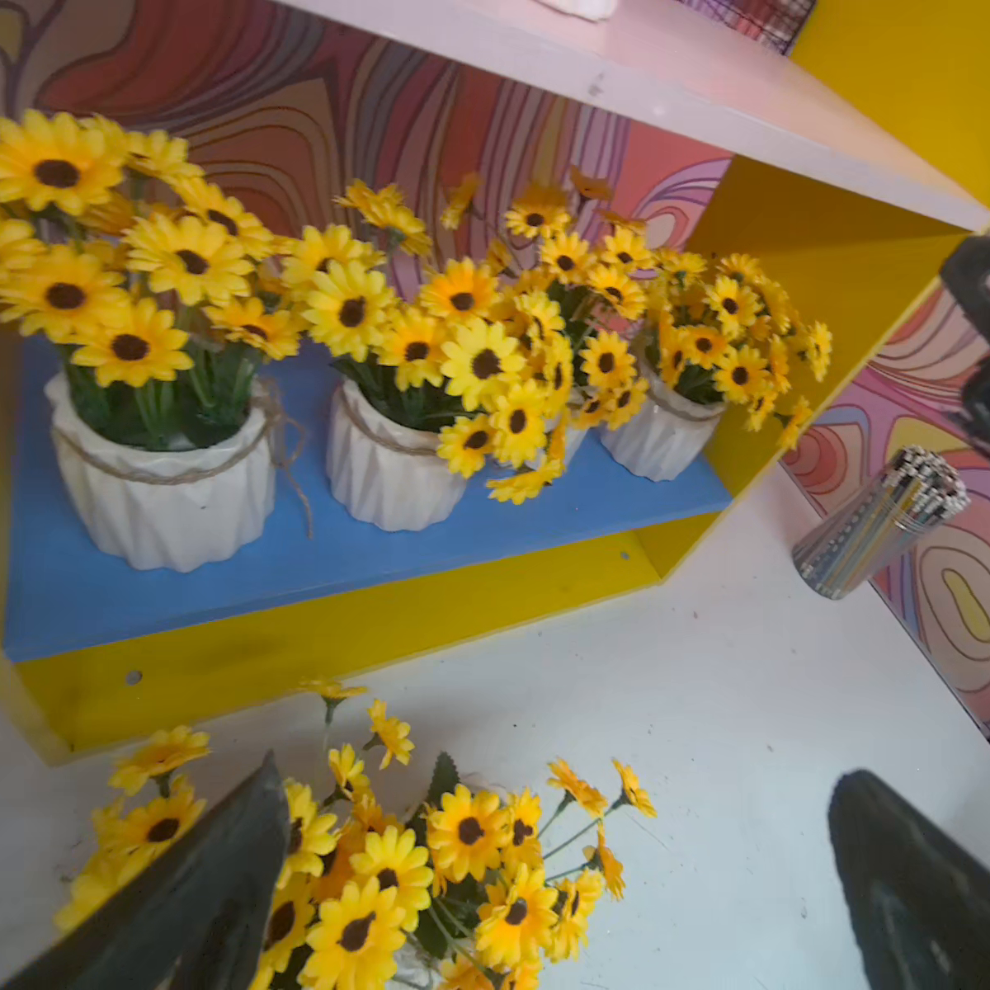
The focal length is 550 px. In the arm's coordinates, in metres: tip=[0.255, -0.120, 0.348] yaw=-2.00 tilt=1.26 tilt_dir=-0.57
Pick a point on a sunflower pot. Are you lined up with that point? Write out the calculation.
Sunflower pot: at (158, 520)
Going straight down, the gripper lands at: (374, 940)
Error right in the picture ~ -0.132 m
Error up in the picture ~ 0.135 m
Picture right, in the arm's axes = (cos(yaw), sin(yaw)) = (cos(-2.00), sin(-2.00)) = (-0.416, -0.909)
Picture up, in the arm's axes = (-sin(yaw), cos(yaw)) = (0.909, -0.416)
Move = error right * picture right + error up * picture up = -0.132 * (-0.416, -0.909) + 0.135 * (0.909, -0.416) = (0.178, 0.064) m
New position = tip + move = (0.255, -0.120) + (0.178, 0.064) = (0.433, -0.056) m
Distance to move = sqrt(0.178**2 + 0.064**2) = 0.189 m
Lined up (within 0.02 m)? 0.189 >= 0.02, so no
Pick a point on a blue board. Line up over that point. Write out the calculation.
Blue board: at (82, 600)
Going straight down, the gripper lands at: (374, 940)
Error right in the picture ~ -0.160 m
Error up in the picture ~ 0.116 m
Picture right, in the arm's axes = (cos(yaw), sin(yaw)) = (cos(-2.00), sin(-2.00)) = (-0.416, -0.909)
Picture up, in the arm's axes = (-sin(yaw), cos(yaw)) = (0.909, -0.416)
Move = error right * picture right + error up * picture up = -0.160 * (-0.416, -0.909) + 0.116 * (0.909, -0.416) = (0.172, 0.097) m
New position = tip + move = (0.255, -0.120) + (0.172, 0.097) = (0.427, -0.023) m
Distance to move = sqrt(0.172**2 + 0.097**2) = 0.197 m
Already lined up (within 0.02 m)? 0.197 >= 0.02, so no
